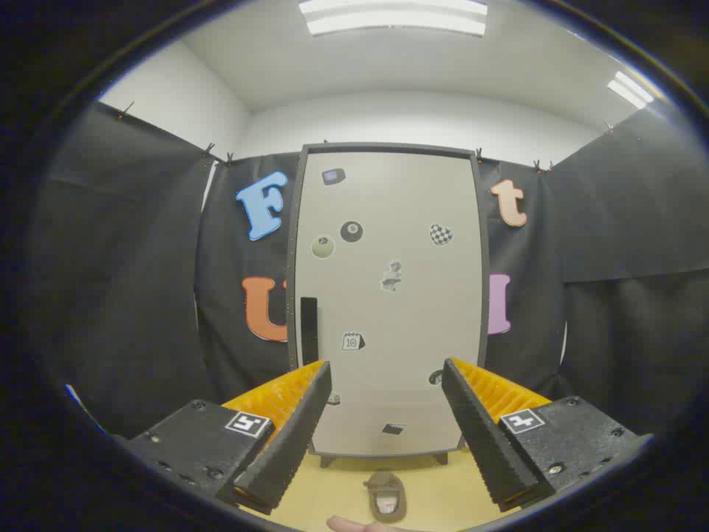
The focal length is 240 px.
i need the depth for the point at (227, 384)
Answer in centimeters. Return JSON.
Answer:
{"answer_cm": 90.7}
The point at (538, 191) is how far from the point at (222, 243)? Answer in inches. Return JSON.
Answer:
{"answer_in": 65.4}
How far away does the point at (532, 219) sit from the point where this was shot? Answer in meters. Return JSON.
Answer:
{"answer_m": 0.954}
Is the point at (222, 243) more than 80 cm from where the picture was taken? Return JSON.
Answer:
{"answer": true}
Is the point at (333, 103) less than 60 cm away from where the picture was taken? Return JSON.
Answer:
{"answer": false}
